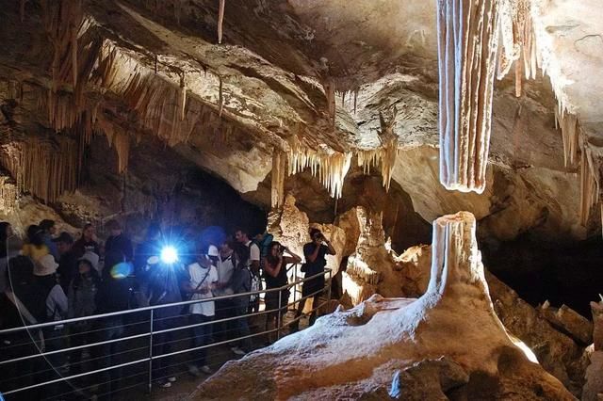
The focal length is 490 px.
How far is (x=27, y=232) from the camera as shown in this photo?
4668 millimetres

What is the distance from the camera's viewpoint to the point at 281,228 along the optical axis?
35.4ft

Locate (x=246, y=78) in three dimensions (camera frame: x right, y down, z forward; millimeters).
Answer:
(-790, -1748, 6969)

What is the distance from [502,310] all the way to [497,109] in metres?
4.23

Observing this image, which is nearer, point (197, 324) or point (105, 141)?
point (197, 324)

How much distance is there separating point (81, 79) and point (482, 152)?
19.6 feet

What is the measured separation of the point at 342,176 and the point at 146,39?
453cm

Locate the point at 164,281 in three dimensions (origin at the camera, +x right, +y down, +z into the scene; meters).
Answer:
(-1.48, 0.88, 5.25)

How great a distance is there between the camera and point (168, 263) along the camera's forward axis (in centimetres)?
525

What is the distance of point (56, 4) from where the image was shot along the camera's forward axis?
5.67 metres

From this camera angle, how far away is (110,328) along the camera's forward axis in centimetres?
468

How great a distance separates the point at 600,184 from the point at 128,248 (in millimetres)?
5674

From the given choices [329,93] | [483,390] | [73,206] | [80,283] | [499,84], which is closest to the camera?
[483,390]

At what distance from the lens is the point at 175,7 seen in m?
5.39

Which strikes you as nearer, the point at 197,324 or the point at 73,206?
the point at 197,324

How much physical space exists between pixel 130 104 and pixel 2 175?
4.28 meters

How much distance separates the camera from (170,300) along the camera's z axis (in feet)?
17.2

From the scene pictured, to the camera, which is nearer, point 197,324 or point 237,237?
point 197,324

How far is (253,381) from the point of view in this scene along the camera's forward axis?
134 inches

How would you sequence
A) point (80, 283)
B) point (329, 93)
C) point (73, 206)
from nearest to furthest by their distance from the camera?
point (80, 283) → point (329, 93) → point (73, 206)

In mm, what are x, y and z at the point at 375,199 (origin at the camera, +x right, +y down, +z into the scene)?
(2027, -39, 13336)

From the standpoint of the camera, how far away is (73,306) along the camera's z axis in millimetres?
4551

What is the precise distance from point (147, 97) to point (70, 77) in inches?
45.5
